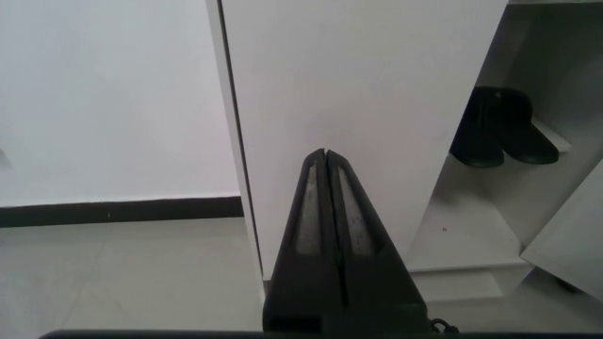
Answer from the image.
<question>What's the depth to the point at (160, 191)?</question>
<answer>76.5 cm</answer>
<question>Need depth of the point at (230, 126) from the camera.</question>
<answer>31.5 cm</answer>
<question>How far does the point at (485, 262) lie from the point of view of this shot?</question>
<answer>58.1 cm</answer>
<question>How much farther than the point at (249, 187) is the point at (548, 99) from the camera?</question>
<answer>14.2 cm</answer>
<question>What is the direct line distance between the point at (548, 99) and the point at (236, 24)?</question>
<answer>54.8 cm</answer>
